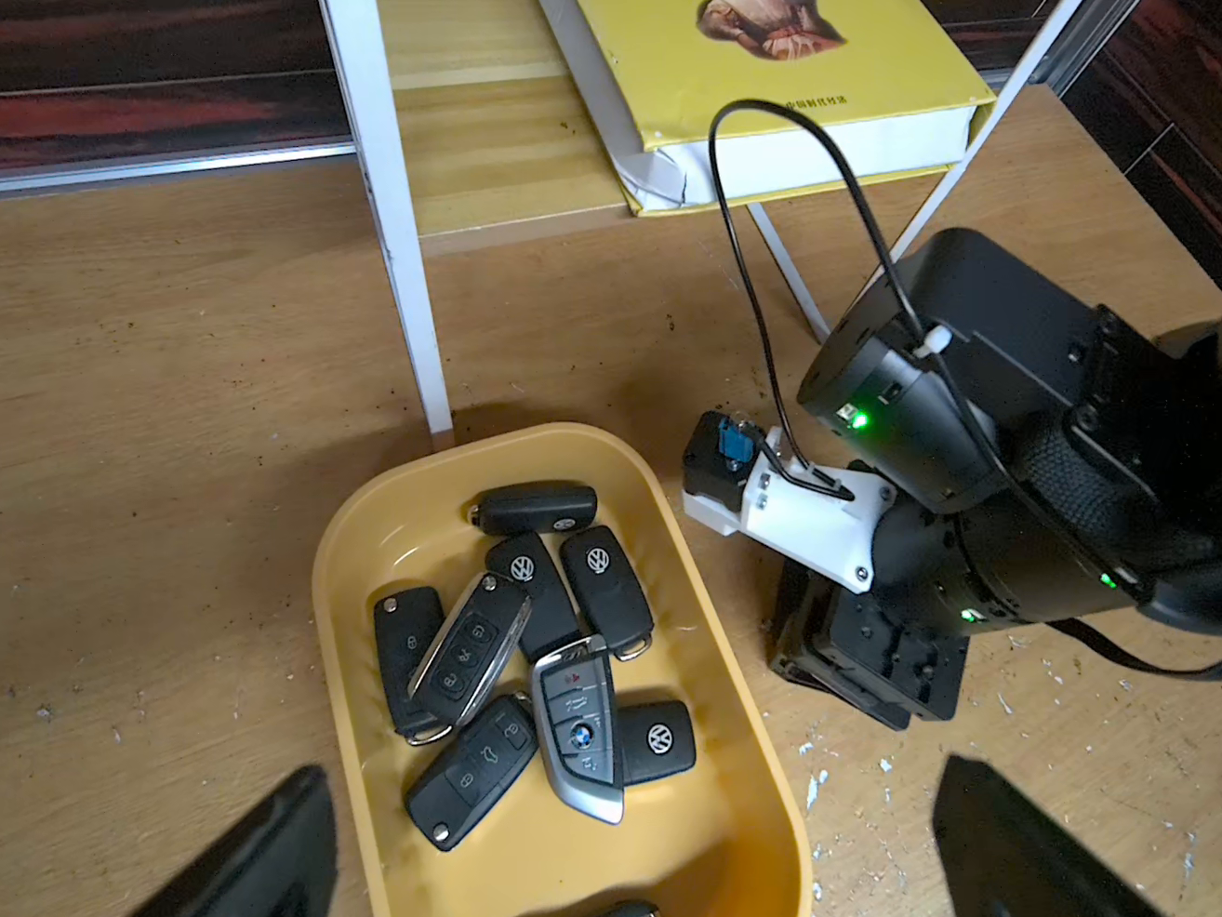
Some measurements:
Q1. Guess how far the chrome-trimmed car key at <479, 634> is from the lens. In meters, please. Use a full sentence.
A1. The chrome-trimmed car key at <479, 634> lies at roughly 0.306 m from the camera.

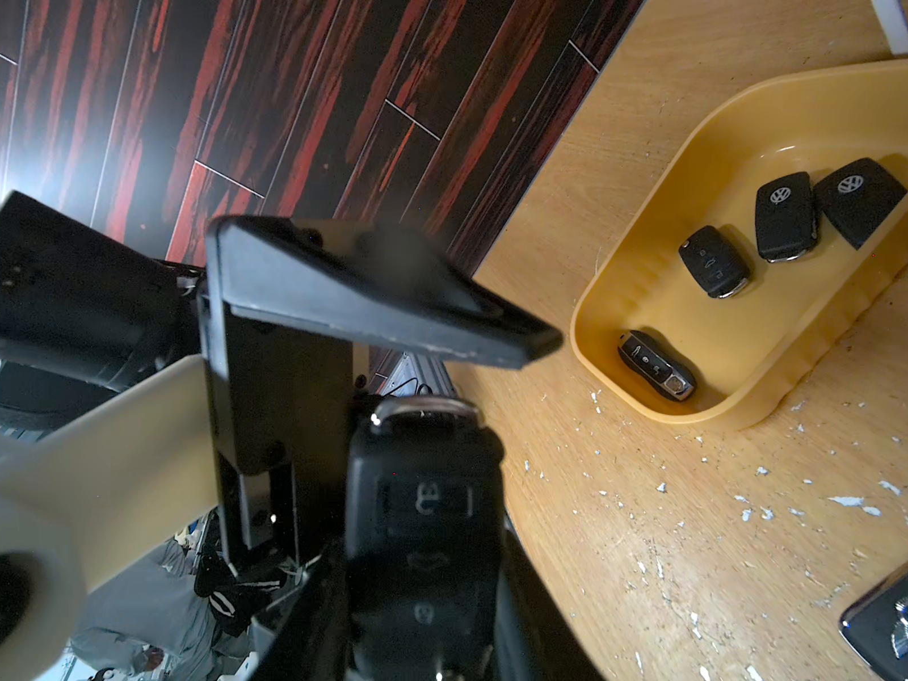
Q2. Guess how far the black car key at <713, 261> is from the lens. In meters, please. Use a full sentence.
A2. The black car key at <713, 261> lies at roughly 0.321 m from the camera.

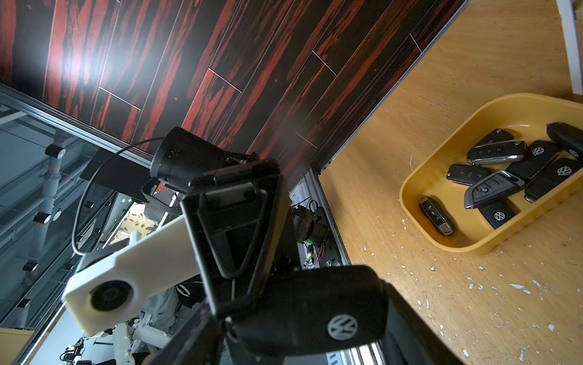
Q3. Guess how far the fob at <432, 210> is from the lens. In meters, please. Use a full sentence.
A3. The fob at <432, 210> lies at roughly 0.390 m from the camera.

